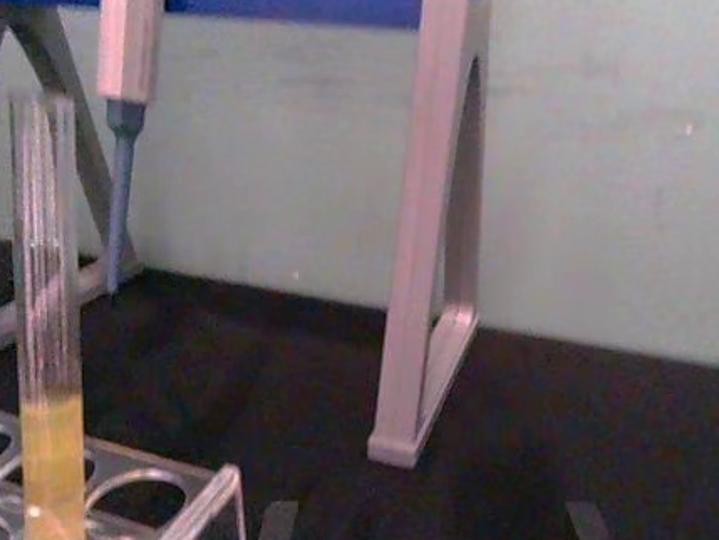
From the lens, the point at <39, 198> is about 202 millimetres away.
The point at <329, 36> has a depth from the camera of 457 millimetres.
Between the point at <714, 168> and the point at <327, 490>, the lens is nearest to the point at <327, 490>.
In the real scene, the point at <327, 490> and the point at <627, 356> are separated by 243 millimetres, point to point.
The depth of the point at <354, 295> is 517 millimetres.
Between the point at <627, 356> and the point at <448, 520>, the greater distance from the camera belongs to the point at <627, 356>.
